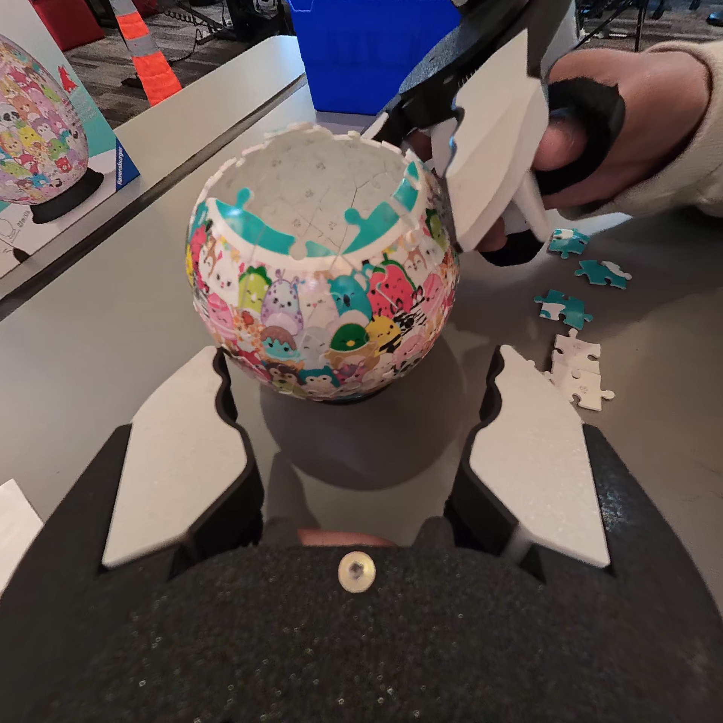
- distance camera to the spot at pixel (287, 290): 9.9 cm
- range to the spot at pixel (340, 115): 40.0 cm
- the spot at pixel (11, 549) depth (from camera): 16.3 cm
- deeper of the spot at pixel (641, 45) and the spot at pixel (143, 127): The spot at pixel (641, 45)
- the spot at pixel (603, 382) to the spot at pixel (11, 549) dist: 35.6 cm
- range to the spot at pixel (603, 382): 19.5 cm
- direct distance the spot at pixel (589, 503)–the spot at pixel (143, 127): 60.0 cm
